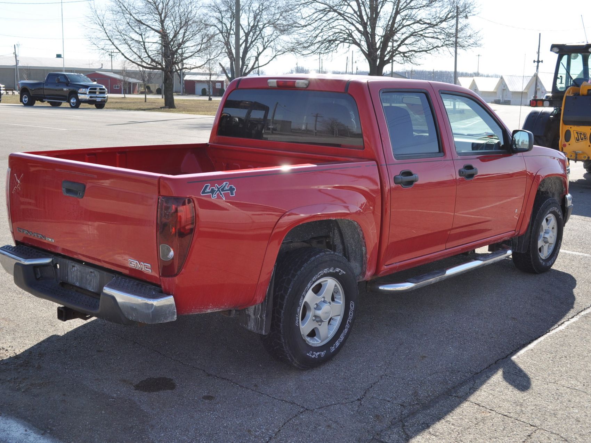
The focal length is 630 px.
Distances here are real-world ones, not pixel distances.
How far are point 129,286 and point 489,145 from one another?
354 centimetres

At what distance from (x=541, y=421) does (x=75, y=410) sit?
2653 mm

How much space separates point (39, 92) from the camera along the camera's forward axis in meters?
38.5

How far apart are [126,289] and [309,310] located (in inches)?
49.4

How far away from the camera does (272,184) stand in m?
3.71

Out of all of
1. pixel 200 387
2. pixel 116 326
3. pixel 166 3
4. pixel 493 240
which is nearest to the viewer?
pixel 200 387

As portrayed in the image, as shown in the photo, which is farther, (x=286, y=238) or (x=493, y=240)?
(x=493, y=240)

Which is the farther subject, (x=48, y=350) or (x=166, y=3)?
(x=166, y=3)

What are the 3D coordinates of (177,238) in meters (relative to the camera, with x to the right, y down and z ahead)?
(-0.63, 0.09, 3.34)

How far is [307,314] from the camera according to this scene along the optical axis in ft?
13.6

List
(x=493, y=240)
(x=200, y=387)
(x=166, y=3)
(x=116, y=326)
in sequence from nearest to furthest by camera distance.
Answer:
(x=200, y=387)
(x=116, y=326)
(x=493, y=240)
(x=166, y=3)

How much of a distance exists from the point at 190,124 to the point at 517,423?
2462cm

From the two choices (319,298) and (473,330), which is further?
(473,330)

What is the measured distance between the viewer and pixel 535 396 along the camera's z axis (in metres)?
3.90

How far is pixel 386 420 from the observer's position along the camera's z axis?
11.7 ft

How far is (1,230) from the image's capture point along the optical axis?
741 cm

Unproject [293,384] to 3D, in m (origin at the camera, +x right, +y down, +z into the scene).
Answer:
(-0.01, 1.03, 4.00)

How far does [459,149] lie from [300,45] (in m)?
32.4

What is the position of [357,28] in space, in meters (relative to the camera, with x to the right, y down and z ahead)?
(3.61, -11.18, 36.44)

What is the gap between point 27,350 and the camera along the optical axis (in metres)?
4.31

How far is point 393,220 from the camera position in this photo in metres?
4.59

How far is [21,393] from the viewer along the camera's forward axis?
12.2ft

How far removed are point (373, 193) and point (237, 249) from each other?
123 centimetres
